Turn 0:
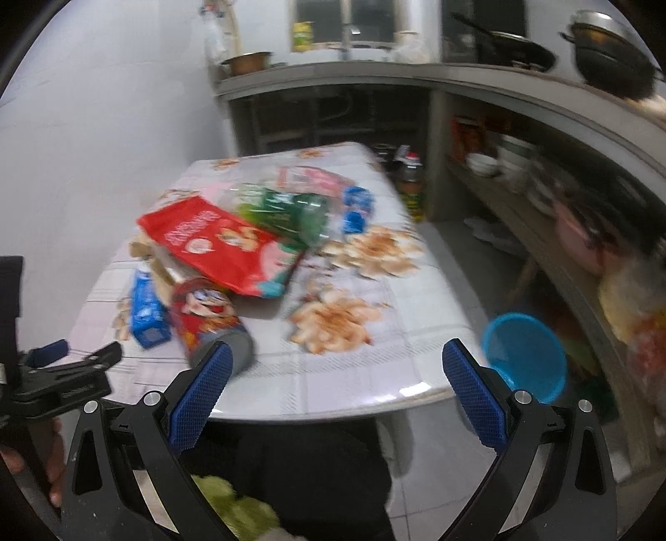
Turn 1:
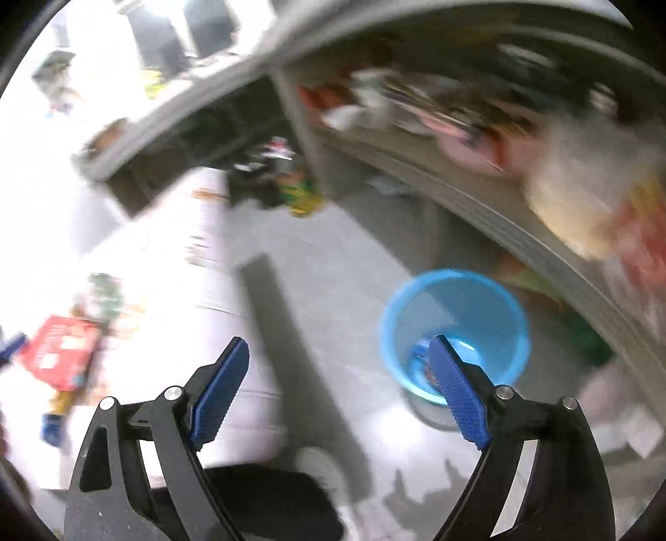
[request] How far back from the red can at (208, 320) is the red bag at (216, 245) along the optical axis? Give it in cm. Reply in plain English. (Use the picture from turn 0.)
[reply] Close to 8.7 cm.
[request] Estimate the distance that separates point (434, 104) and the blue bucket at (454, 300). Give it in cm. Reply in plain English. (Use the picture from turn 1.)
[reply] Around 40.0 cm.
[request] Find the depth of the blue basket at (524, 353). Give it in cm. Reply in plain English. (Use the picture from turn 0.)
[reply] Roughly 56.3 cm from the viewpoint.
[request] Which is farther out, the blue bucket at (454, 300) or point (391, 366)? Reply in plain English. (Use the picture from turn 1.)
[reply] I think the blue bucket at (454, 300).
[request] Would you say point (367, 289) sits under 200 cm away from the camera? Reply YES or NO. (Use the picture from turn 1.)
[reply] YES
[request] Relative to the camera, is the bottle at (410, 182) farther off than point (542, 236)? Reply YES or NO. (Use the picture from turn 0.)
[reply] YES
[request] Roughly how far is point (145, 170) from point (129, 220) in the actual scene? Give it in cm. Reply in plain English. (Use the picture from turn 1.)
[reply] My estimate is 39.2 cm.
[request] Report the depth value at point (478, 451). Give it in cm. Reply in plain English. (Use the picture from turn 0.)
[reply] Maybe 48.3 cm.
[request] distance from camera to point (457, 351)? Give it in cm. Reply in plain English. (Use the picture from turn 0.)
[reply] About 9.4 cm from the camera.
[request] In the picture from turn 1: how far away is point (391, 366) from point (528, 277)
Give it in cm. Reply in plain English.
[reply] Looks like 38.4 cm.
